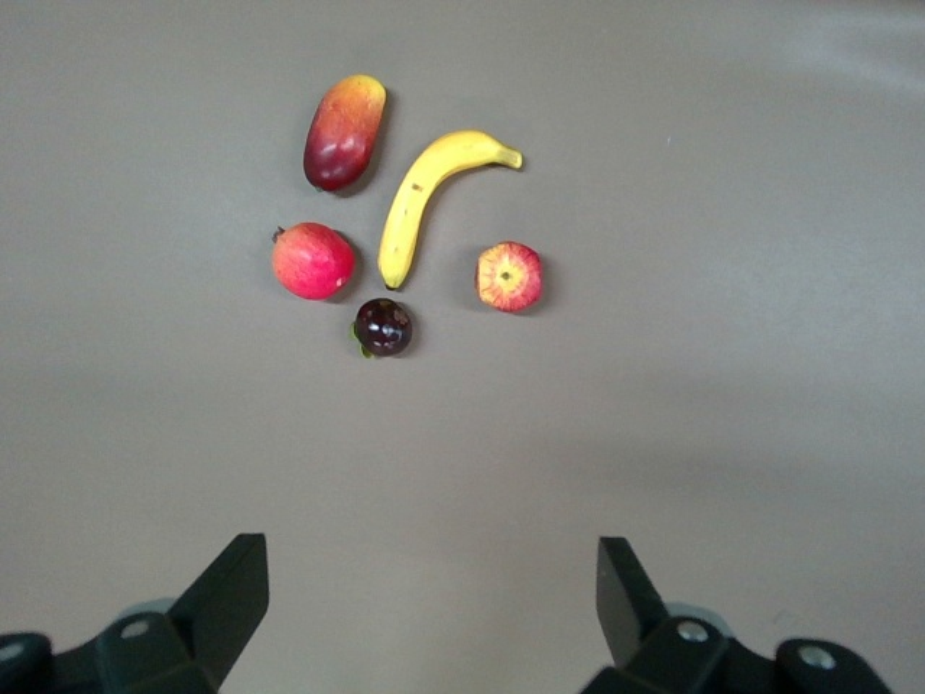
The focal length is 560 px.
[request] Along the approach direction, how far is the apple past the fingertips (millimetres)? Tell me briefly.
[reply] 382 millimeters in the pointing direction.
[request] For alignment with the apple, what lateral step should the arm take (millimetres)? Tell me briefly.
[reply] Approximately 51 millimeters right.
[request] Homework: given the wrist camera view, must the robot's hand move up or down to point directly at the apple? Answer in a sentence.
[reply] Nudge it up.
